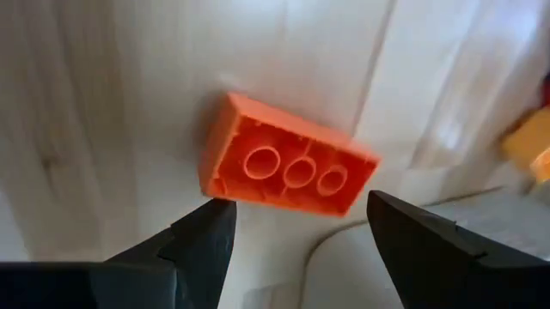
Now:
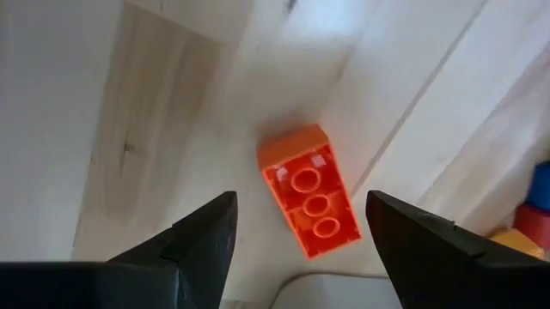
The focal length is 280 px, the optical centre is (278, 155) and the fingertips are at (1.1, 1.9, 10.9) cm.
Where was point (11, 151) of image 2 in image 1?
out of view
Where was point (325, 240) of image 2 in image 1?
[340, 192]
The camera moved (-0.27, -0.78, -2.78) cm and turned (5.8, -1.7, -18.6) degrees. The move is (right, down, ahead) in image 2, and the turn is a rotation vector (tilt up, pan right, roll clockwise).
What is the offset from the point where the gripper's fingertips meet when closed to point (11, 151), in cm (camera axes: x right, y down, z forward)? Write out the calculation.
Match in image 1: out of view, so can't triangulate
Estimated depth ≈ 11.6 cm
Right of the camera = (x - centre x) × depth / focal length = (11 - 278) × 11.6 / 280 = -11.1 cm
Down from the camera = (y - centre y) × depth / focal length = (151 - 155) × 11.6 / 280 = -0.2 cm
Offset = (right, down, depth) - fingertips = (-11.1, -0.2, 11.6) - (1.1, 1.9, 10.9) = (-12.2, -2.1, 0.7) cm
Between the fingers? no
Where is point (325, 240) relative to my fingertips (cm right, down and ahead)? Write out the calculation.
Match in image 1: (340, 192)
Lens distortion: small
Without the rotation = (340, 192) rotated by (-5.8, 1.7, 18.6) degrees = (330, 241)
Shift in x = 330 - 325 = 5 px, too small to triangulate
Estimated depth ≈ 13.7 cm
Right of the camera = (x - centre x) × depth / focal length = (325 - 278) × 13.7 / 280 = 2.3 cm
Down from the camera = (y - centre y) × depth / focal length = (240 - 155) × 13.7 / 280 = 4.2 cm
Offset = (right, down, depth) - fingertips = (2.3, 4.2, 13.7) - (1.1, 1.9, 10.9) = (1.2, 2.3, 2.8) cm
Between the fingers? no
